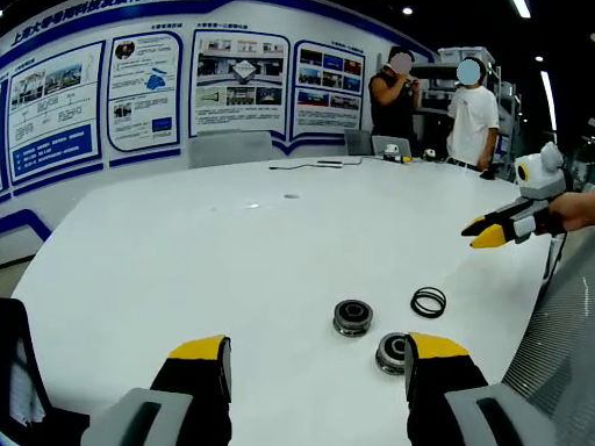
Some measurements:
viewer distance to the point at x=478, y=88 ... 1.24 meters
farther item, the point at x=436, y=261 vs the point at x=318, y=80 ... the point at x=318, y=80
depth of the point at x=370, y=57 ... 2.45 meters
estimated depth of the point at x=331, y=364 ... 0.20 meters
